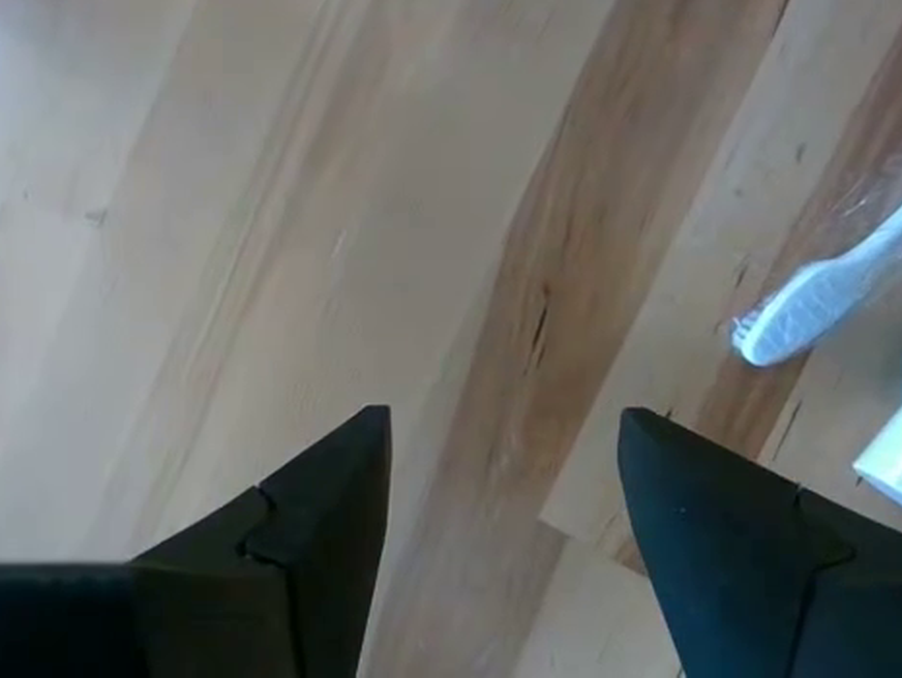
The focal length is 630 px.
Q: If a right-to-left scan line sweeps across the photo, does it pass the gripper before or after the white toothbrush @ (798, 316)?
A: after
Q: For someone facing the lens head-on, which arm, left or right, would have to reach across their body to touch the white toothbrush @ (798, 316)?
A: right
